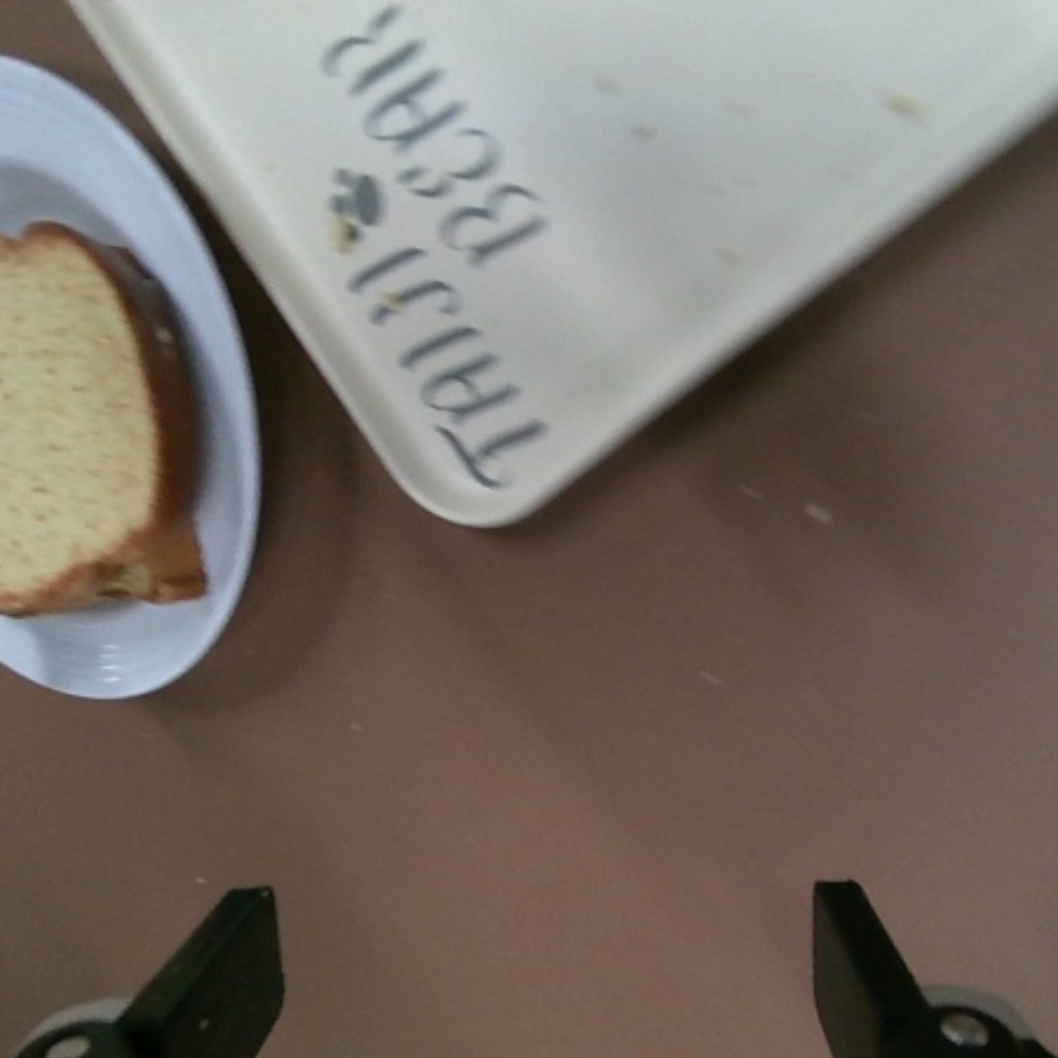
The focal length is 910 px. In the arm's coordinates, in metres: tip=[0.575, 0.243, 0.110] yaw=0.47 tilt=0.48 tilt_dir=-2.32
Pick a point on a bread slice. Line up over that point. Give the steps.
Bread slice: at (22, 381)
Going straight down, the gripper lands at: (744, 670)
Offset right in the picture ~ -0.206 m
Offset up in the picture ~ 0.083 m
Picture right, in the arm's axes = (cos(yaw), sin(yaw)) = (cos(0.47), sin(0.47)) = (0.892, 0.453)
Picture up, in the arm's axes = (-sin(yaw), cos(yaw)) = (-0.453, 0.892)
Move = offset right * picture right + offset up * picture up = -0.206 * (0.892, 0.453) + 0.083 * (-0.453, 0.892) = (-0.221, -0.019) m
Goal = tip + move = (0.575, 0.243) + (-0.221, -0.019) = (0.354, 0.224) m
Distance to move = sqrt((-0.221)**2 + (-0.019)**2) = 0.222 m
Lined up before moving (within 0.02 m)? 0.222 >= 0.02, so no
